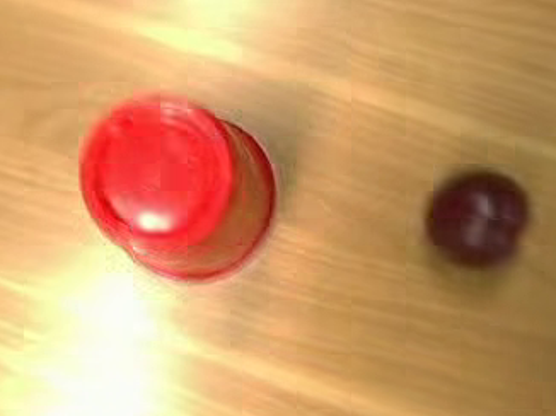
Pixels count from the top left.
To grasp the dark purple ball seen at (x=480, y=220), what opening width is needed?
Edge to edge, the dark purple ball seen at (x=480, y=220) spans 0.046 metres.
